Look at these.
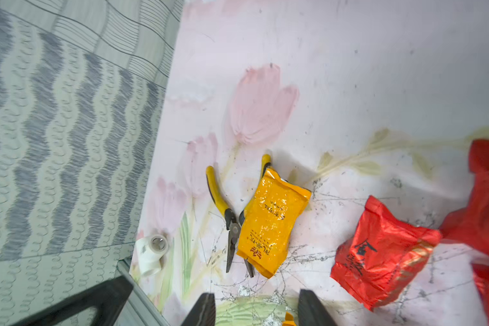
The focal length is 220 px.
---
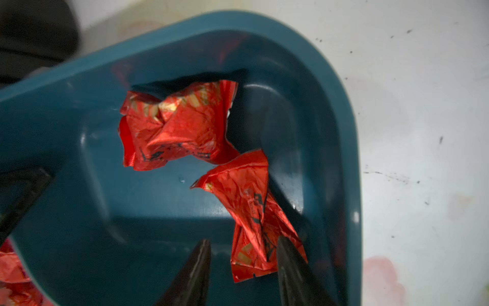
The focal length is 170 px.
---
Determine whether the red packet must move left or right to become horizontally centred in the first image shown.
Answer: left
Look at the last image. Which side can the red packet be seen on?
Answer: left
